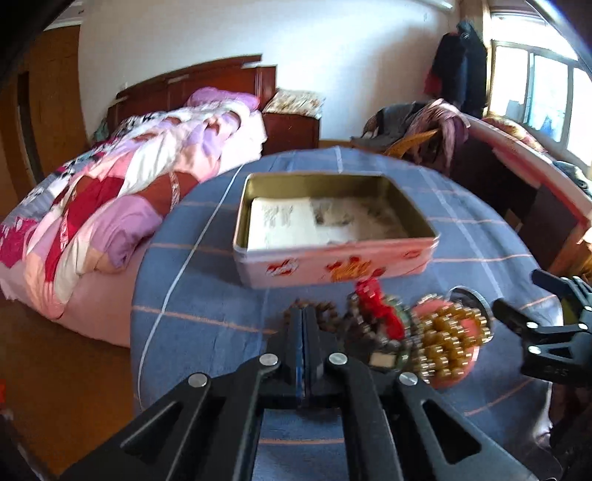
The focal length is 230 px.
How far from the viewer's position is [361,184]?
1.015 feet

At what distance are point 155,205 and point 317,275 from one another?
1.490 feet

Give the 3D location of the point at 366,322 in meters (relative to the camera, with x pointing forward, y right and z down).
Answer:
(0.152, 0.048, 0.048)

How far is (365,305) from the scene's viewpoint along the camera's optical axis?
162mm

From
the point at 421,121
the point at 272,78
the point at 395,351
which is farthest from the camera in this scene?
the point at 272,78

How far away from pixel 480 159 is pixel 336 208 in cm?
145.6

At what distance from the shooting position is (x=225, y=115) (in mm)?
1139

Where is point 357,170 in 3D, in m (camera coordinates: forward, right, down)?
(0.405, 0.114, -0.164)

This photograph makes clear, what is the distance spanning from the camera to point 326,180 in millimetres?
304

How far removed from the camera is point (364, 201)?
12.54 inches

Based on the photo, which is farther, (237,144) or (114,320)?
(237,144)

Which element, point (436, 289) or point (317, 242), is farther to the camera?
point (317, 242)

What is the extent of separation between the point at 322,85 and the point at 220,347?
249.1 cm

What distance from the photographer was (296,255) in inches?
7.41

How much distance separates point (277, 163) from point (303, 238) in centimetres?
21.1

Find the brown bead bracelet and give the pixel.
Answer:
(325,309)

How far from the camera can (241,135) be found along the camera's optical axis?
4.150ft

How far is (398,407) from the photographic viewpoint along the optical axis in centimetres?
5.5
